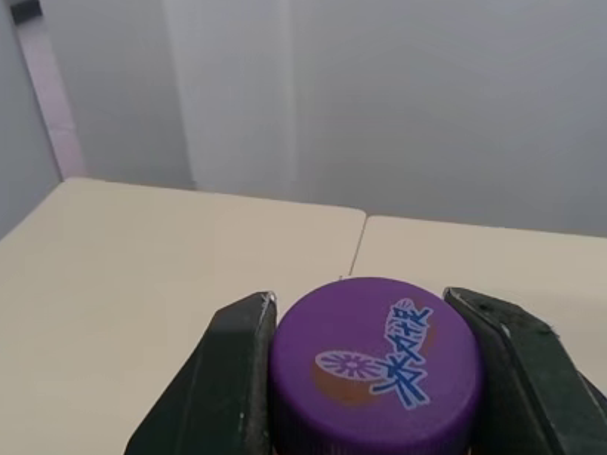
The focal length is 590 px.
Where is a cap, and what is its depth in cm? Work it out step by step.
Position in the image: (376, 377)
Edge pixels: (270, 369), (472, 419)
Apparent span = sqrt((472 - 270)^2 + (419 - 369)^2) = 208 px
Actual span: about 2.7 cm
Distance from the camera = focal length * actual span / apparent span = 590 * 2.7 / 208 = 7.7 cm
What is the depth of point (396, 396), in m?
0.07
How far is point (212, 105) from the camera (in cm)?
79.9
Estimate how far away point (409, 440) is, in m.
0.07
